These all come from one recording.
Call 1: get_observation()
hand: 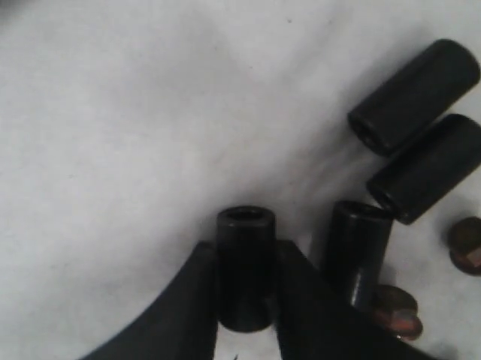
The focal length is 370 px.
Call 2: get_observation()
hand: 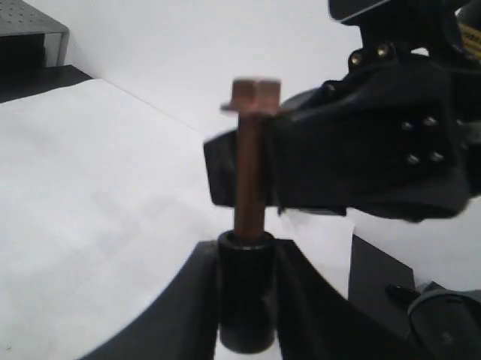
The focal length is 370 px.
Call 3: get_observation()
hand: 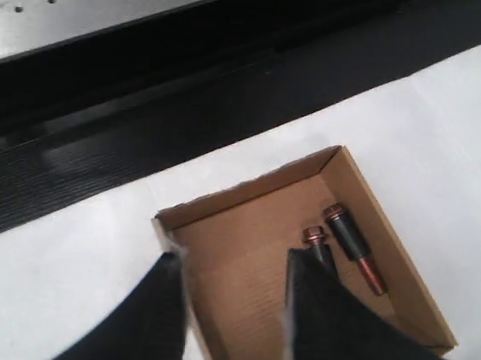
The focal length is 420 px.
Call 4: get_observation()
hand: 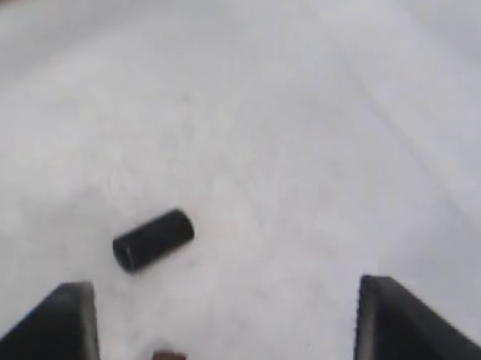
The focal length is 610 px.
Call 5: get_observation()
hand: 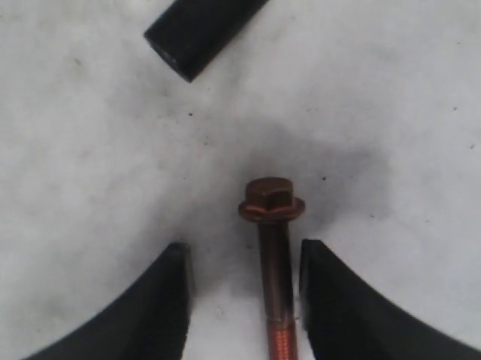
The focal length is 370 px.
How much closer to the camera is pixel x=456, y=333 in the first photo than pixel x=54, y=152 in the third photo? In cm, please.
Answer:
16.2cm
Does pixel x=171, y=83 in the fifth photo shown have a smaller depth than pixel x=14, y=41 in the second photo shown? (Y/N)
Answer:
Y
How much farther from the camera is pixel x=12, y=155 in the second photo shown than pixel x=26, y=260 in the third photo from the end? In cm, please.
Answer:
15.8cm
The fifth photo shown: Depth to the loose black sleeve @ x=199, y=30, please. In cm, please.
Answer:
10.2cm
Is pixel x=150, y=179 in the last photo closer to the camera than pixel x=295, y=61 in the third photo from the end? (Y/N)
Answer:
Y
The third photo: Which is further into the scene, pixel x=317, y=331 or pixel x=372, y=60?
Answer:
Pixel x=372, y=60
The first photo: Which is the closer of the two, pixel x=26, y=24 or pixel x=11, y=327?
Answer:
Pixel x=26, y=24
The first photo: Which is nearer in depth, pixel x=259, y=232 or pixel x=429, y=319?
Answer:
Pixel x=259, y=232
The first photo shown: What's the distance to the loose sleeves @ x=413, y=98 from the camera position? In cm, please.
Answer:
10.3cm
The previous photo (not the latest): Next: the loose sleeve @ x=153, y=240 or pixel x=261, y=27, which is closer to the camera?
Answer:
The loose sleeve @ x=153, y=240
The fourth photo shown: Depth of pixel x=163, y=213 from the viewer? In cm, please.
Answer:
30.6cm
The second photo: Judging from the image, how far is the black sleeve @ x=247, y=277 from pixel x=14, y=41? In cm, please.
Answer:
64.2cm
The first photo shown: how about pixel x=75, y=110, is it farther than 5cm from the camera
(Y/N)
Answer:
Y
